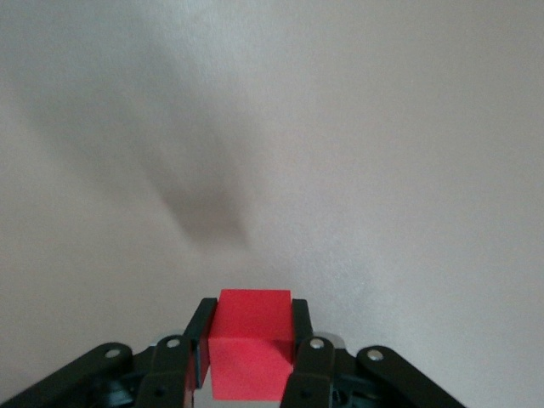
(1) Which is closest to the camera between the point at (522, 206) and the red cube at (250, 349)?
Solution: the red cube at (250, 349)
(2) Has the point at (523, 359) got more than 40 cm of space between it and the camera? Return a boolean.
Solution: false
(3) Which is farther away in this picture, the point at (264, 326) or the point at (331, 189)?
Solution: the point at (331, 189)
